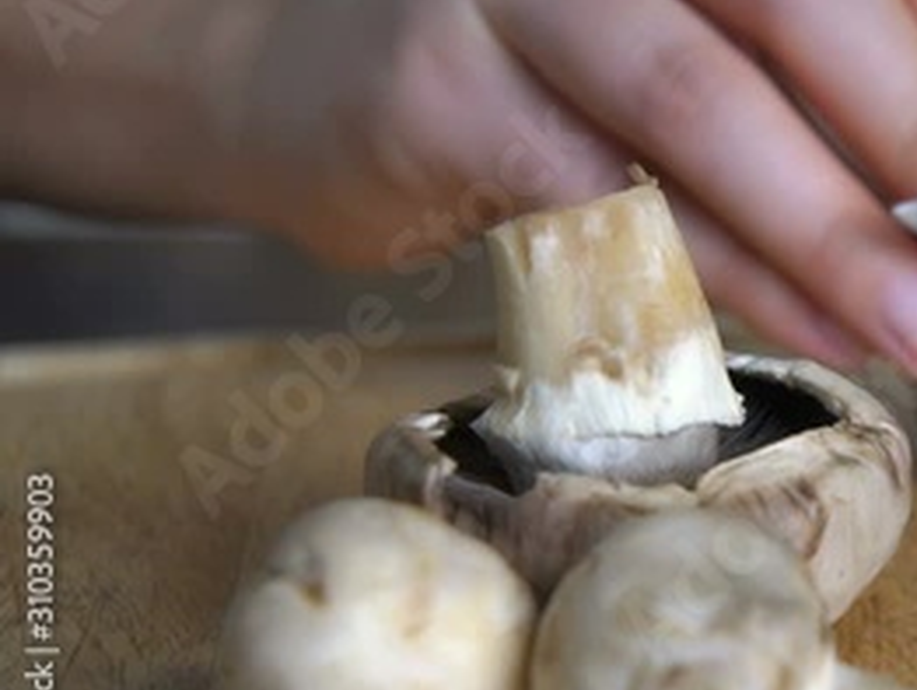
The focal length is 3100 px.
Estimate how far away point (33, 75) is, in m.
0.573
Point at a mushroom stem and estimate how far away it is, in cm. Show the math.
Location: (603, 345)
Edge pixels: (579, 208), (631, 481)
Size in the image = sqrt((631 - 579)**2 + (481 - 208)**2) = 278 px
Real size ~ 3.5 cm
Distance from the camera = focal length * real size / size in the image = 3100 * 3.5 / 278 = 39.0 cm
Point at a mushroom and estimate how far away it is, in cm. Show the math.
Location: (645, 411)
Edge pixels: (393, 425), (904, 488)
Size in the image = sqrt((904 - 393)**2 + (488 - 425)**2) = 515 px
Real size ~ 6.5 cm
Distance from the camera = focal length * real size / size in the image = 3100 * 6.5 / 515 = 39.1 cm
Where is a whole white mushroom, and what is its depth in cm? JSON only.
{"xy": [376, 660], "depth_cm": 35.0}
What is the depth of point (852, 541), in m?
0.391
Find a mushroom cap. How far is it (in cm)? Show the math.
Location: (757, 474)
Edge pixels: (365, 488), (904, 474)
Size in the image = sqrt((904 - 365)**2 + (488 - 474)**2) = 539 px
Real size ~ 6.8 cm
Distance from the camera = focal length * real size / size in the image = 3100 * 6.8 / 539 = 39.1 cm
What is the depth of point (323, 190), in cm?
52.6
